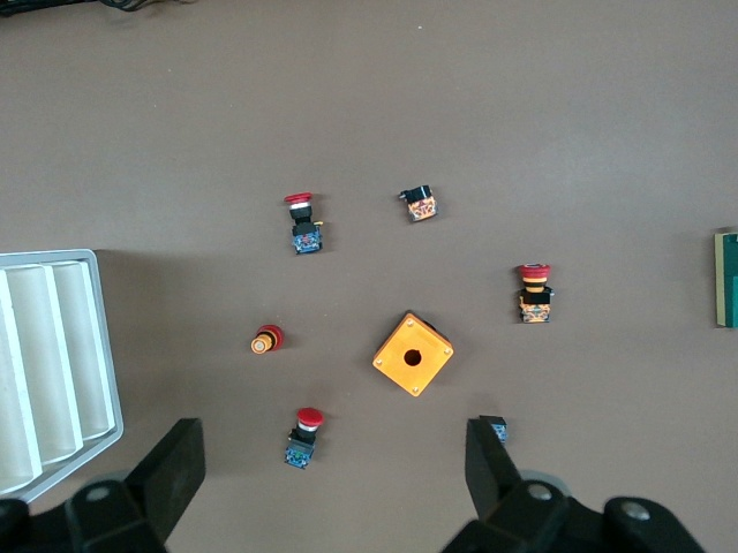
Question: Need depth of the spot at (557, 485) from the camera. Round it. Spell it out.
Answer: sixty-three centimetres

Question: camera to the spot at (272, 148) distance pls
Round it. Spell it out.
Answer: sixty-one centimetres

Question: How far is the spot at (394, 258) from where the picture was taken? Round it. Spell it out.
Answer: sixty-one centimetres

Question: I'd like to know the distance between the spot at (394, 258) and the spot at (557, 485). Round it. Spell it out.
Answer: forty centimetres

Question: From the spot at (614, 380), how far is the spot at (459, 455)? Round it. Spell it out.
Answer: twenty-four centimetres

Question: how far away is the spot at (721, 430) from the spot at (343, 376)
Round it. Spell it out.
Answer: fifty-two centimetres

